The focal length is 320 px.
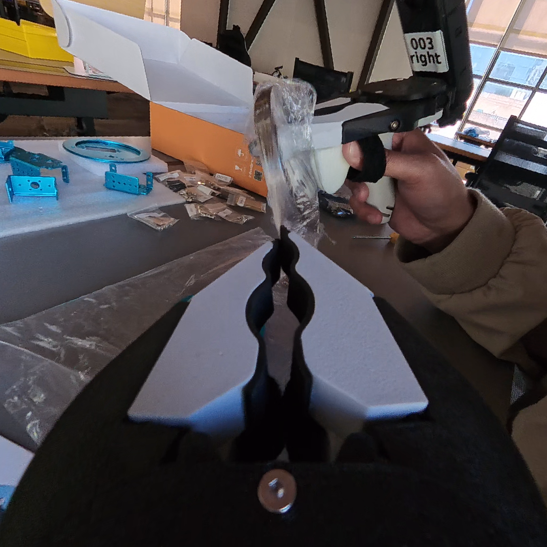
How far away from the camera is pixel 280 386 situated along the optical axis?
0.768 ft

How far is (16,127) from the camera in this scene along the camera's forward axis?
1996 mm

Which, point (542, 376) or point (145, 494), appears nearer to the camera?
point (145, 494)

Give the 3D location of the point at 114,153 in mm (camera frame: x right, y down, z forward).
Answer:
(-251, -190, 510)

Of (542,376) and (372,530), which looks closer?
(372,530)

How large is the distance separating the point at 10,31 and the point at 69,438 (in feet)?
5.51

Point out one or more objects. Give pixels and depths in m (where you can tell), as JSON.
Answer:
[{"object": "open orange box", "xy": [200, 144], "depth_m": 0.566}, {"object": "ring", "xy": [268, 136]}, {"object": "film", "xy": [291, 193]}, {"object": "clear sheet", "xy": [69, 341]}]

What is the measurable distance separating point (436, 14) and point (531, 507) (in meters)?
0.28

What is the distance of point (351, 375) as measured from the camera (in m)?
0.07

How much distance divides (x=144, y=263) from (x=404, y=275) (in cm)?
31.6

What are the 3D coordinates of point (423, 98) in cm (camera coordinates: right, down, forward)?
(11.1, -12.9, 22.8)

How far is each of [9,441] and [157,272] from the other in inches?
6.68

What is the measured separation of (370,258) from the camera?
1.424 feet

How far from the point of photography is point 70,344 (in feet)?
0.75

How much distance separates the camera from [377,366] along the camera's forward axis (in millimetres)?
74

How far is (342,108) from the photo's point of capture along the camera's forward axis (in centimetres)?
24.7

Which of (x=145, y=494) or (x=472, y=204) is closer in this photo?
(x=145, y=494)

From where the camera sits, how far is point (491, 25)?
477.7cm
